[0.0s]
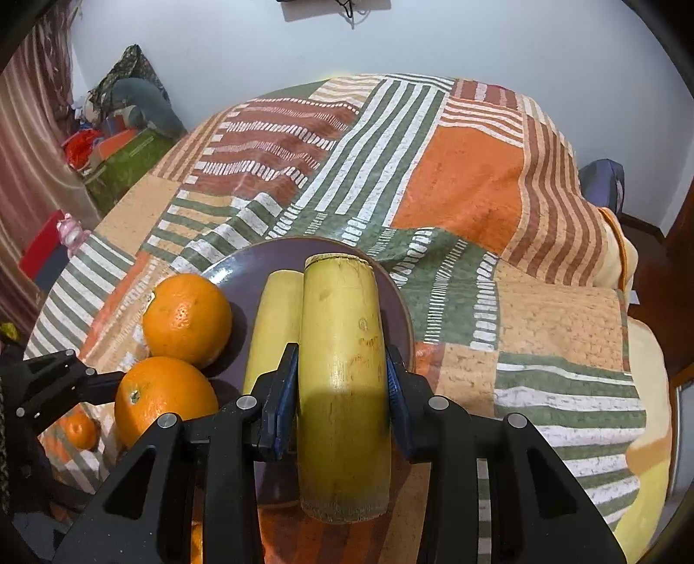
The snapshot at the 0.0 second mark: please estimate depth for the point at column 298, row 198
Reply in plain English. About 268 millimetres from the camera.
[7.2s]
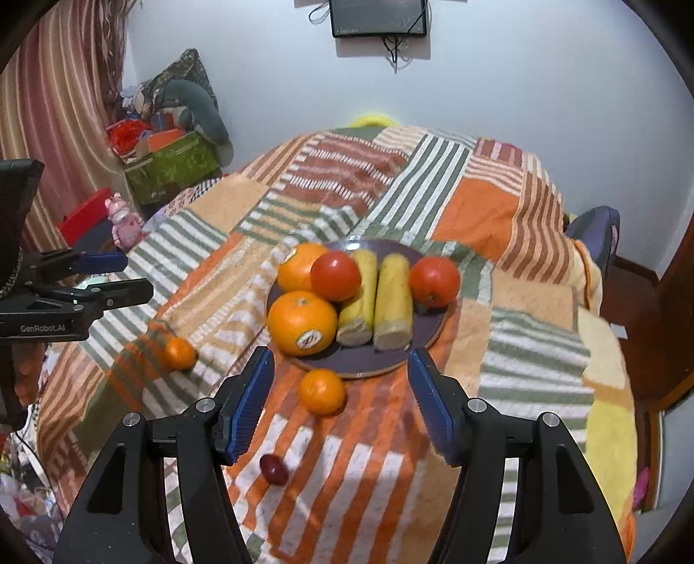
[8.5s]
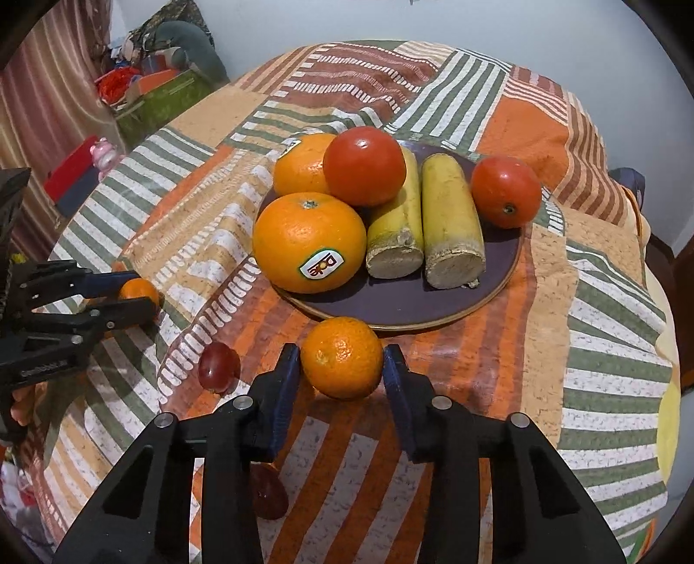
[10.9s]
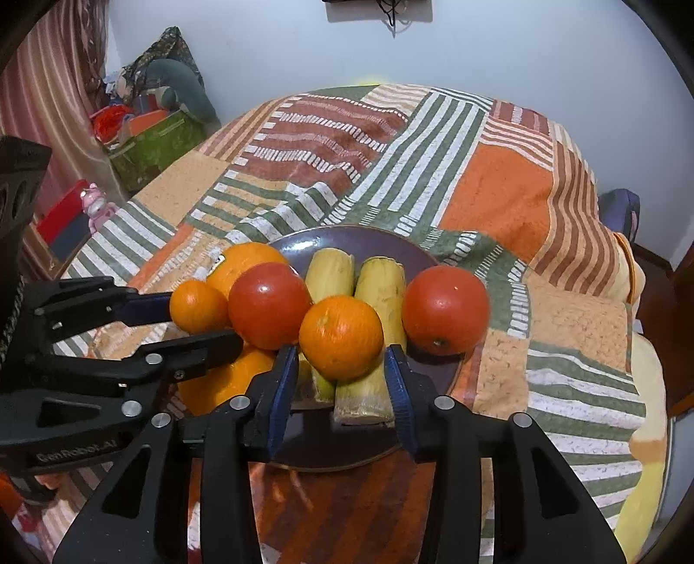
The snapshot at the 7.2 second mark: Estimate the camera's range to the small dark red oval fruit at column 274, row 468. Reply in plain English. Approximately 158 millimetres.
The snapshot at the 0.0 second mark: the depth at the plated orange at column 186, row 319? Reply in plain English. I'd say 142 millimetres.
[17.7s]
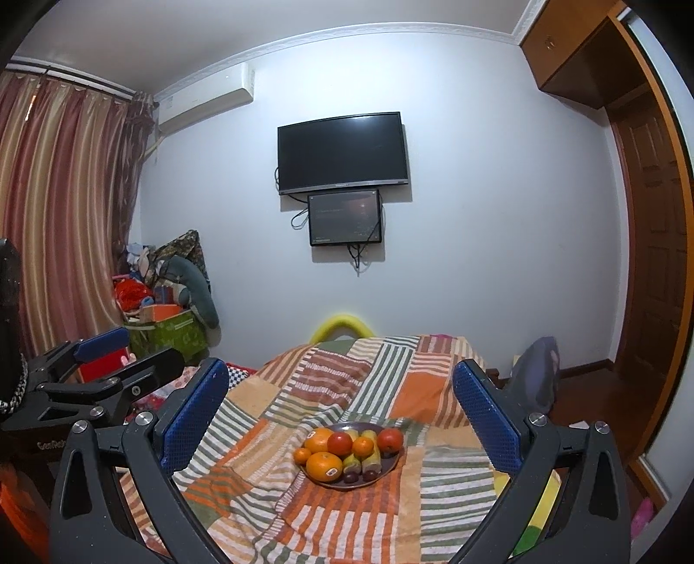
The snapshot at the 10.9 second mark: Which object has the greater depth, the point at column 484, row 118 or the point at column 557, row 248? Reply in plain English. the point at column 484, row 118
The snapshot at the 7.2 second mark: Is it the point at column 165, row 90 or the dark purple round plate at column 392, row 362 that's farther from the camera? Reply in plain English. It's the point at column 165, row 90.
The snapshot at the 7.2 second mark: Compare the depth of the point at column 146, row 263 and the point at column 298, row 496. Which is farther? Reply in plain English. The point at column 146, row 263, it's more distant.
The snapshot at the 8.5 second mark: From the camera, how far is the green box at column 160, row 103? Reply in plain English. I'd estimate 848 millimetres.
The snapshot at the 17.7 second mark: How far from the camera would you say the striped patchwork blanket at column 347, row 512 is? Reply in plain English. It's 302 millimetres away.
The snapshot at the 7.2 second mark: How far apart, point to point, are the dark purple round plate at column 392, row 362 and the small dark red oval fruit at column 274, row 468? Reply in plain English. Approximately 129 millimetres.
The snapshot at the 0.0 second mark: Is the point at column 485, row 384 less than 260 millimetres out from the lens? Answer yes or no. Yes
